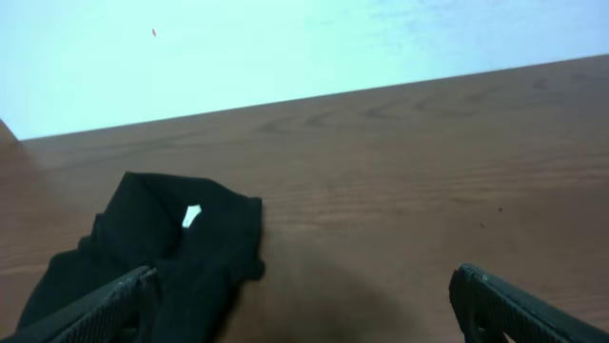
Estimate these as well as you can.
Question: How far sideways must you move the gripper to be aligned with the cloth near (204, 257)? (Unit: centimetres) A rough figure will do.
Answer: 10 centimetres to the left

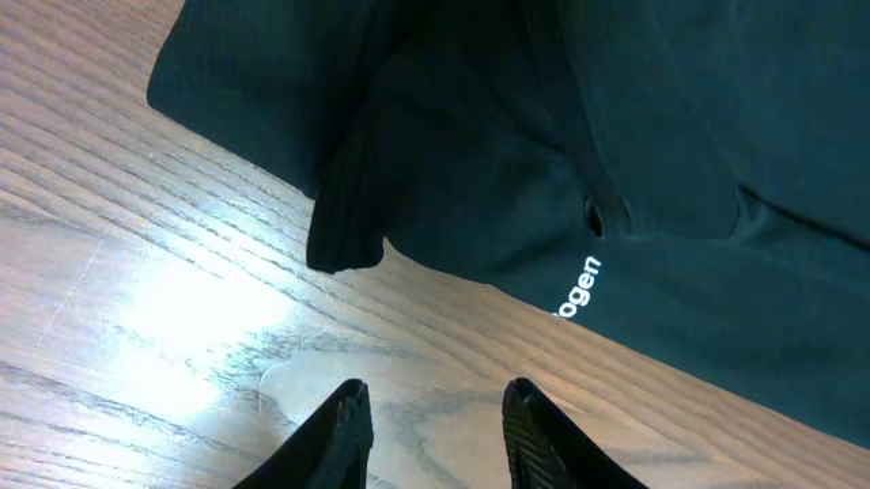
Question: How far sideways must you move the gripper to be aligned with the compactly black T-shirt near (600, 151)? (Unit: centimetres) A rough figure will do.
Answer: 8 centimetres to the right

